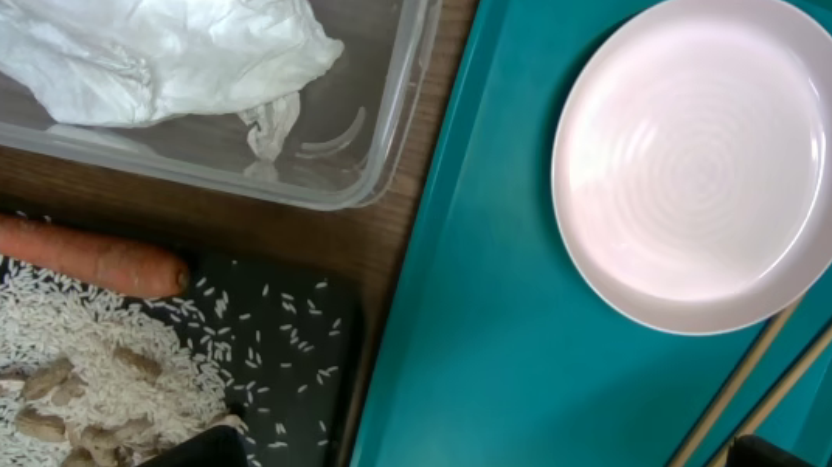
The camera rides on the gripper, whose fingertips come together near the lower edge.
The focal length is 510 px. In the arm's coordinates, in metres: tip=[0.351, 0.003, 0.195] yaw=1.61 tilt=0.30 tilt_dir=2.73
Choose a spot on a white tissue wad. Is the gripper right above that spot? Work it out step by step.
White tissue wad: pixel (124, 59)
Where the gripper would land: (439, 271)
Error right in the picture ≈ -0.137 m
Error up in the picture ≈ 0.101 m
Picture right, in the arm's axes = (cos(yaw), sin(yaw)) = (cos(1.61), sin(1.61)) = (-0.039, 0.999)
Picture up, in the arm's axes = (-sin(yaw), cos(yaw)) = (-0.999, -0.039)
Move = error right * picture right + error up * picture up = -0.137 * (-0.039, 0.999) + 0.101 * (-0.999, -0.039) = (-0.096, -0.141) m
Target = tip + move = (0.351, 0.003) + (-0.096, -0.141) = (0.255, -0.138) m
Distance to move = sqrt((-0.096)^2 + (-0.141)^2) = 0.171 m
Lined up (within 0.02 m)? 0.171 >= 0.02, so no
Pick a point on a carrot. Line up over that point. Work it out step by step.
Carrot: pixel (118, 264)
Where the gripper would land: (439, 271)
Error right in the picture ≈ -0.157 m
Error up in the picture ≈ 0.010 m
Picture right, in the arm's axes = (cos(yaw), sin(yaw)) = (cos(1.61), sin(1.61)) = (-0.039, 0.999)
Picture up, in the arm's axes = (-sin(yaw), cos(yaw)) = (-0.999, -0.039)
Move = error right * picture right + error up * picture up = -0.157 * (-0.039, 0.999) + 0.010 * (-0.999, -0.039) = (-0.004, -0.157) m
Target = tip + move = (0.351, 0.003) + (-0.004, -0.157) = (0.347, -0.154) m
Distance to move = sqrt((-0.004)^2 + (-0.157)^2) = 0.157 m
Lined up to begin with (within 0.02 m)? 0.157 >= 0.02, so no
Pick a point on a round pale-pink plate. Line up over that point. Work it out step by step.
Round pale-pink plate: pixel (711, 157)
Where the gripper would land: (439, 271)
Error right in the picture ≈ 0.158 m
Error up in the picture ≈ 0.067 m
Picture right, in the arm's axes = (cos(yaw), sin(yaw)) = (cos(1.61), sin(1.61)) = (-0.039, 0.999)
Picture up, in the arm's axes = (-sin(yaw), cos(yaw)) = (-0.999, -0.039)
Move = error right * picture right + error up * picture up = 0.158 * (-0.039, 0.999) + 0.067 * (-0.999, -0.039) = (-0.073, 0.155) m
Target = tip + move = (0.351, 0.003) + (-0.073, 0.155) = (0.278, 0.158) m
Distance to move = sqrt((-0.073)^2 + 0.155^2) = 0.171 m
Lined up to begin with (within 0.02 m)? 0.171 >= 0.02, so no
